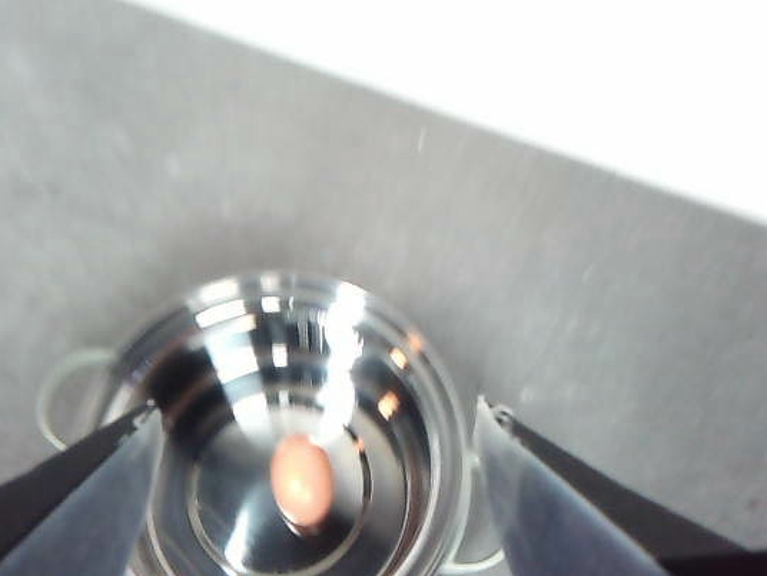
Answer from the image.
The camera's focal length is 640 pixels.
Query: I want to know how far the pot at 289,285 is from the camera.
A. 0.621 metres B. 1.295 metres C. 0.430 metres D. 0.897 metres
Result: C
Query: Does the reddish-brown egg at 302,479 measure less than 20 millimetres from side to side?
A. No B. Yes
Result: A
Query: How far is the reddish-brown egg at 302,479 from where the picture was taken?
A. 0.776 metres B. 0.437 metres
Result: B
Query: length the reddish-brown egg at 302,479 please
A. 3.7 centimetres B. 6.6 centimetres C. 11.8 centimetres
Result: B
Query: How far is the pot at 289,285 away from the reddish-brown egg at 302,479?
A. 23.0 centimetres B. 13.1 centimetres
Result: B
